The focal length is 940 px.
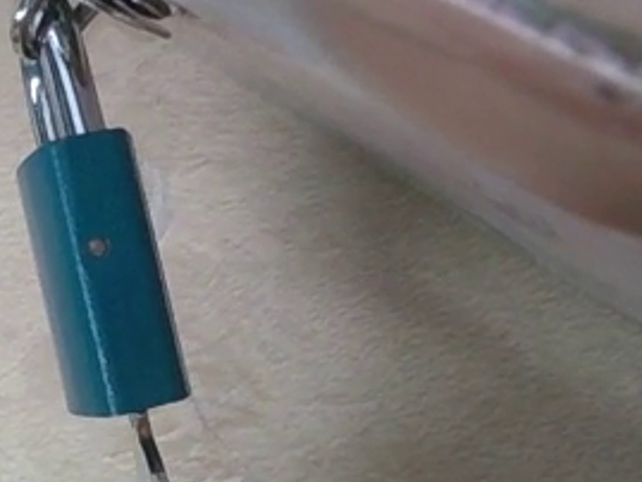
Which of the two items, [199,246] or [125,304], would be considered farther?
[199,246]

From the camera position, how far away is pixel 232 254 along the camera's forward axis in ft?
0.433

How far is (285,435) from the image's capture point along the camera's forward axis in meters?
0.123

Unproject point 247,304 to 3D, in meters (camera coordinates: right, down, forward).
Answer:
(-0.010, 0.009, 0.129)

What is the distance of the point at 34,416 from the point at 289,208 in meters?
0.050

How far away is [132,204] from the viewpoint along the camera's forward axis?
0.079 m

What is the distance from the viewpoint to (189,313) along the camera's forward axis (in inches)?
5.21

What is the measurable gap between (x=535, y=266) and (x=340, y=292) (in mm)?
25

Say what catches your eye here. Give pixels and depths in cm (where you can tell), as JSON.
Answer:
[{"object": "key", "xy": [158, 480]}, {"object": "padlock", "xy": [103, 273], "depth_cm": 7.7}]

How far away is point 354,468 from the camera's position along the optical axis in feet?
0.392

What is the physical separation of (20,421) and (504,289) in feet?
0.240

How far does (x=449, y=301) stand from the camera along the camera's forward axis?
120 mm

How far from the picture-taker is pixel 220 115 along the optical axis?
13.8 cm

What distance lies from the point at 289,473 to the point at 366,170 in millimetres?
41

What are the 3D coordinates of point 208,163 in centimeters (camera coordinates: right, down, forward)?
(-1.7, -1.1, 13.7)

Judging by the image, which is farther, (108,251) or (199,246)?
(199,246)

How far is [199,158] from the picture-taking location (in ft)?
0.450

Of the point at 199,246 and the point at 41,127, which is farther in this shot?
the point at 199,246
